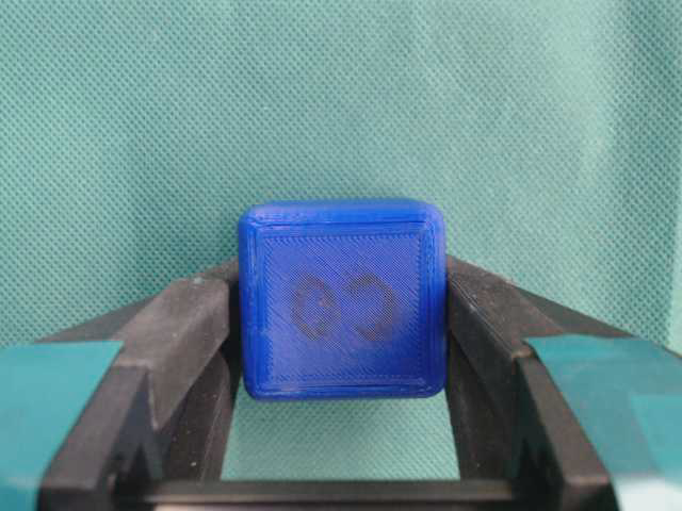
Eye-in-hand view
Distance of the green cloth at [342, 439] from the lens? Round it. 17 cm.
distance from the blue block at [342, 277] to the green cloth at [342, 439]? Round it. approx 6 cm
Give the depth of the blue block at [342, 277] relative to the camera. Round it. About 13 cm from the camera.
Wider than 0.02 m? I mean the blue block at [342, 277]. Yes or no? yes
